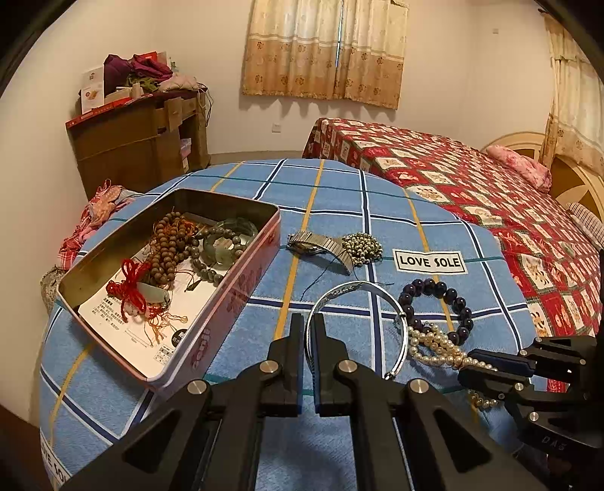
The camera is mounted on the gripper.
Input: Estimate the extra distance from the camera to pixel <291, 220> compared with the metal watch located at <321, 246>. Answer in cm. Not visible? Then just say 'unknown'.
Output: 6.5
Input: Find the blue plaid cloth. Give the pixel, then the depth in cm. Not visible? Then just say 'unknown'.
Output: <340, 196>, 34.3 centimetres
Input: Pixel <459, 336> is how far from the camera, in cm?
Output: 16.6
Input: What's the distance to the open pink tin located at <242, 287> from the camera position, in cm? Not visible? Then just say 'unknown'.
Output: 17.8
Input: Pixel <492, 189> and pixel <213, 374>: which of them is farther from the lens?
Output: pixel <492, 189>
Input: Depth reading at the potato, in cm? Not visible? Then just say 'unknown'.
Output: unknown
